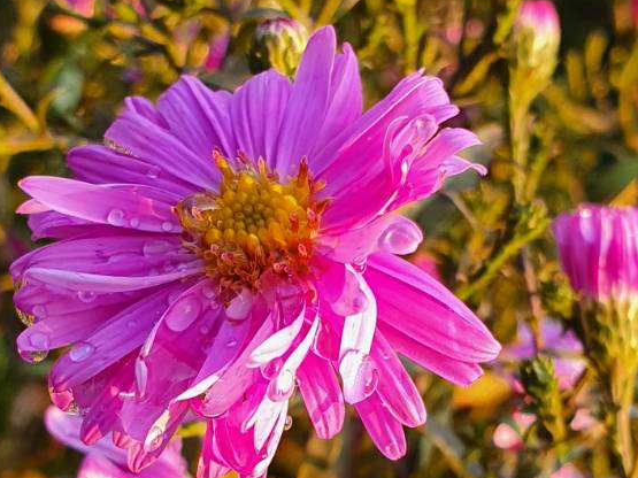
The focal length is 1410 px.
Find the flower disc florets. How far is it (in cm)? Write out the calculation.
Position in the image: (253, 224)
Edges: (194, 252), (323, 185)
Span in the image = sqrt((323 - 194)**2 + (252 - 185)**2) = 145 px
Real span ~ 1.0 cm
Depth = focal length * real span / span in the image = 1410 * 1.0 / 145 = 9.7 cm
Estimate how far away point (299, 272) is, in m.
0.099
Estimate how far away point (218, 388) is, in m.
0.088
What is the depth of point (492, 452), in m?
0.121
